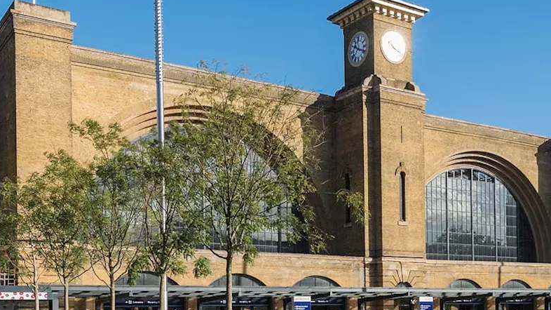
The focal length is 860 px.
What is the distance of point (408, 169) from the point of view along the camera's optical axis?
48.4 metres

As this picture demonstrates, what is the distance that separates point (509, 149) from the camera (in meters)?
57.9

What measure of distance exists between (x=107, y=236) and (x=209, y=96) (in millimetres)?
6925

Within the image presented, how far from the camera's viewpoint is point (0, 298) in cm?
3201

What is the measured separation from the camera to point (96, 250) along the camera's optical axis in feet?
91.2

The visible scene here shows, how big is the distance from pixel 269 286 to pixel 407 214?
10086 mm

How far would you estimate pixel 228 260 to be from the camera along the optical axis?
20007 millimetres

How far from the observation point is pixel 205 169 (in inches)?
822

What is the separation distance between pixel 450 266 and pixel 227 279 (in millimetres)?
34556

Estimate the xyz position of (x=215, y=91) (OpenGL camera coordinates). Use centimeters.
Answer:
(-148, 158, -2146)

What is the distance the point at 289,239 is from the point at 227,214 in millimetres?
1632

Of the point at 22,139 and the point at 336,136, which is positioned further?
the point at 336,136

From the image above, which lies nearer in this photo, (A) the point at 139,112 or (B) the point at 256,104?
(B) the point at 256,104

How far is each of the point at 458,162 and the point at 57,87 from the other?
27312 mm

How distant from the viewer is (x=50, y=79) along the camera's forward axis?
125 feet

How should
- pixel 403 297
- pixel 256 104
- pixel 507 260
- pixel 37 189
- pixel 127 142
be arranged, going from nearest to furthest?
pixel 256 104
pixel 127 142
pixel 37 189
pixel 403 297
pixel 507 260

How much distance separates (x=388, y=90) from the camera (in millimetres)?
47979

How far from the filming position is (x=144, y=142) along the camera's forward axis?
2267cm

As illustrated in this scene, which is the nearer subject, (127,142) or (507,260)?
(127,142)

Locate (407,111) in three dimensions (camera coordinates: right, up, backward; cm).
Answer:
(760, 248, -4898)

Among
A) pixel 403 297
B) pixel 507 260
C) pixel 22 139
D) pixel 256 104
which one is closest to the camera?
pixel 256 104

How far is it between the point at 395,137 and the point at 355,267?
7.73 metres

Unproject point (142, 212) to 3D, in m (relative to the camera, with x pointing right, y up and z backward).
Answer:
(-3.78, -1.63, -24.69)
